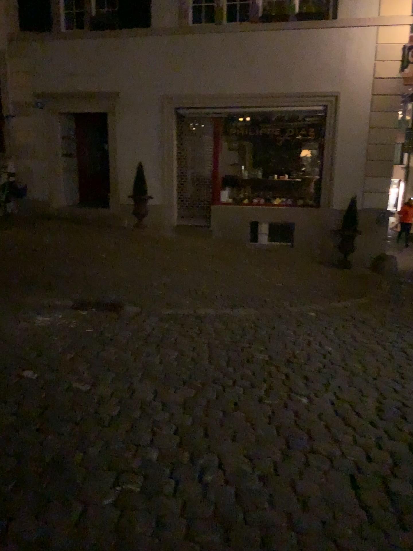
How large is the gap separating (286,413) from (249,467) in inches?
27.0

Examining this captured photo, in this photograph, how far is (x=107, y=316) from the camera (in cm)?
465

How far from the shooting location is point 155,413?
2760 millimetres

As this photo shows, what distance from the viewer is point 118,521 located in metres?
1.85

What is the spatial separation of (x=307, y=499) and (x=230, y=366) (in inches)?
62.7

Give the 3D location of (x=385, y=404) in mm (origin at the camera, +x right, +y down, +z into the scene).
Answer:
(1252, 943, 3184)

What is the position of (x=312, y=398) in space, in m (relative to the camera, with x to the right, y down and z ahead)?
(0.74, 0.89, 3.17)

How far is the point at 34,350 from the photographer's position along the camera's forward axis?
358 cm

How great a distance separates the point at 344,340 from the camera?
4.57 metres

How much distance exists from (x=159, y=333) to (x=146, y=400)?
1.38 m

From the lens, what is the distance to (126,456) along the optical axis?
229 centimetres

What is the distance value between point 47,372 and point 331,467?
6.49 feet

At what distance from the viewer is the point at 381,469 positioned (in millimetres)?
2398

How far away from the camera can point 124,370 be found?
3371 millimetres

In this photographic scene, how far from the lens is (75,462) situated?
2.19 meters

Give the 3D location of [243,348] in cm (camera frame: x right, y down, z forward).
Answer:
(33, 71, 407)

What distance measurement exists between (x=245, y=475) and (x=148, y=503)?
511mm
